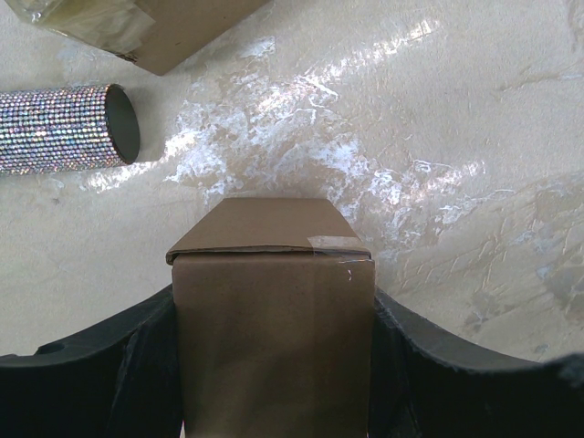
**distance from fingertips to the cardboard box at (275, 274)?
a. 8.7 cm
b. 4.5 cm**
b

